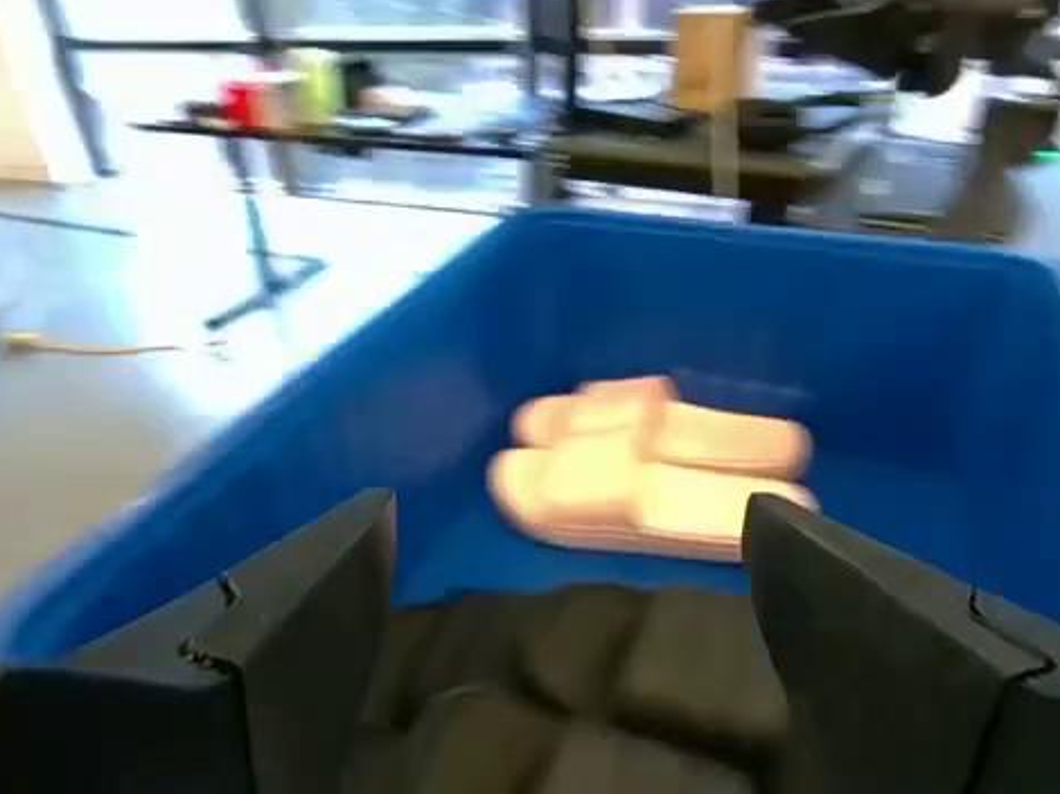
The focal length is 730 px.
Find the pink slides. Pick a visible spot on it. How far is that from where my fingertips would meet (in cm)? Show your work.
Where the fingertips would meet: pixel (573, 523), depth ≈ 11.0 cm
Pink slides: pixel (655, 470), depth ≈ 60.3 cm
Ahead = object depth − fingertip depth = 60.3 − 11.0 = 49.3 cm
Right of the fingertips ≈ 11.3 cm
Down from the fingertips ≈ 4.3 cm
Straight-line distance = √(ahead² + right² + down²) = √(49.3² + 11.3² + 4.3²) = 50.8 cm
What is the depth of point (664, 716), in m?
0.352
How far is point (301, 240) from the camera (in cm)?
373.1
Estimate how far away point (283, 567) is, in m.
0.077
